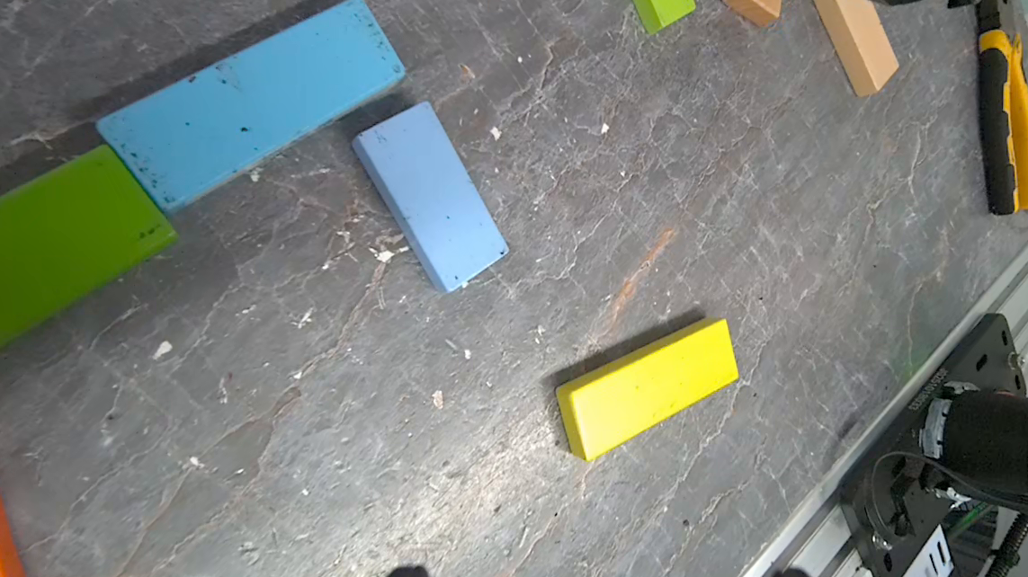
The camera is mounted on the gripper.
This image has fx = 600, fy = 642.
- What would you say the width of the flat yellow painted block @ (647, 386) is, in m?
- 0.032 metres
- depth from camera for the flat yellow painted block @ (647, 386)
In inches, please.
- 10.2 inches
